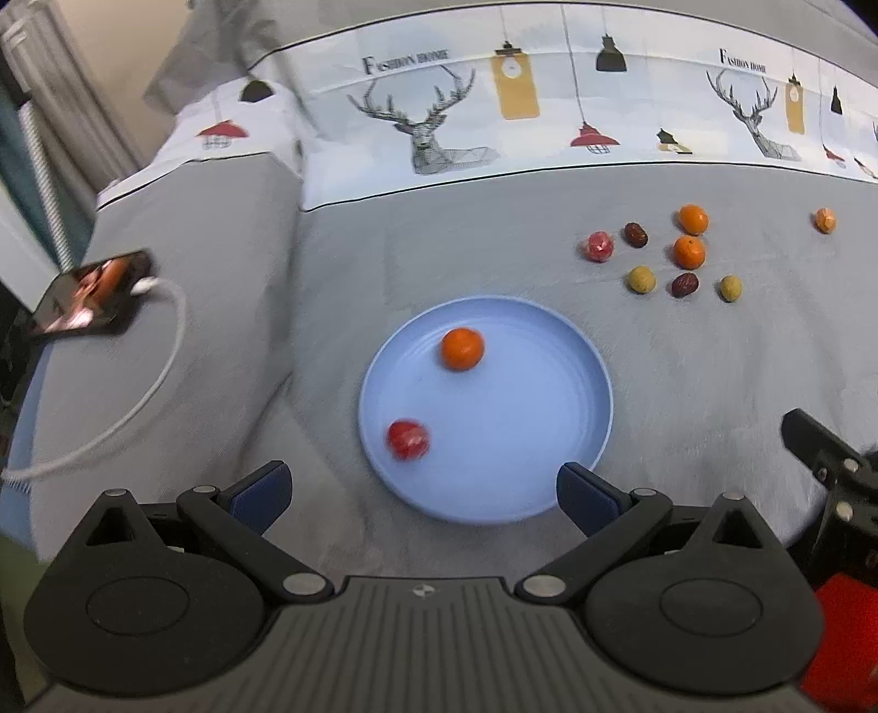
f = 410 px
> If the camera photo were rotated 360 degrees, which side of the yellow fruit at x=641, y=281 would the smaller orange fruit at x=461, y=345 appear on: left or right?
Left.
> Does the yellow fruit at x=641, y=281 fall inside the right half of the frame?
Yes.
